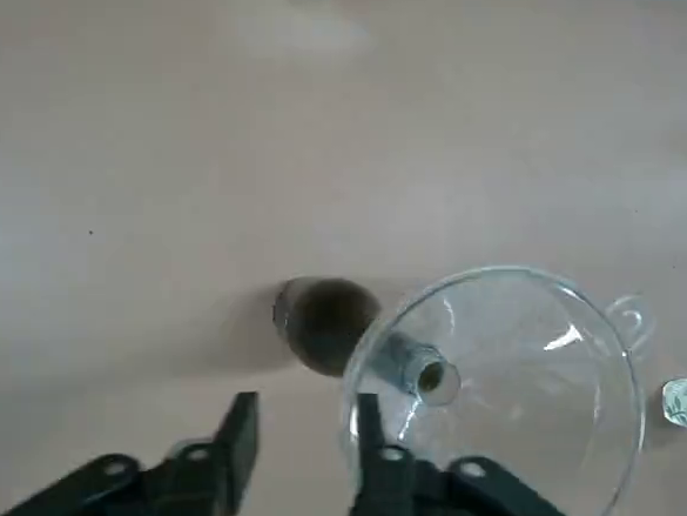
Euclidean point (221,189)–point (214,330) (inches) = 6
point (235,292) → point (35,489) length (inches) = 11
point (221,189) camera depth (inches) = 20
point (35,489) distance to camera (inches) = 17
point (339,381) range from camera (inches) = 21
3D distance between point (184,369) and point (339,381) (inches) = 7
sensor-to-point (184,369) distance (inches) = 19
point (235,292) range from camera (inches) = 20
